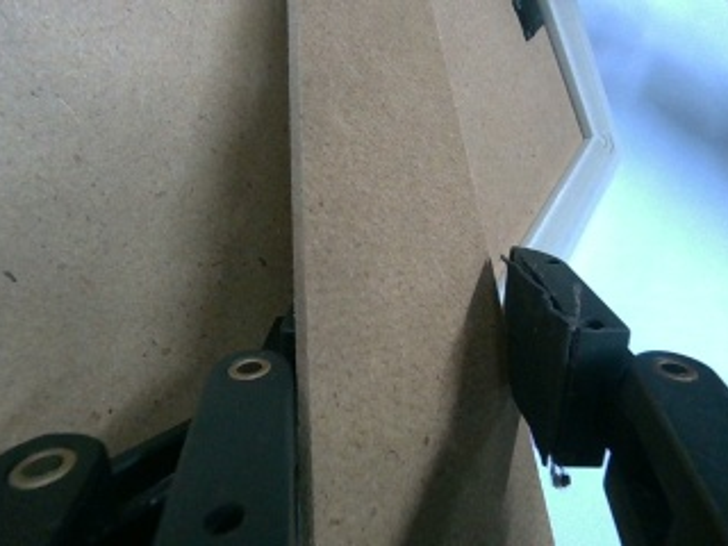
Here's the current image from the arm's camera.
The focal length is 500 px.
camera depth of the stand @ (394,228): 4 in
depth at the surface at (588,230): 8 in
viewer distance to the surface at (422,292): 3 in
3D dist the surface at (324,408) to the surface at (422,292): 1 in
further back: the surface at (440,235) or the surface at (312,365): the surface at (440,235)
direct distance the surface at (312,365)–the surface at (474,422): 1 in
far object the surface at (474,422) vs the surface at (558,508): the surface at (558,508)
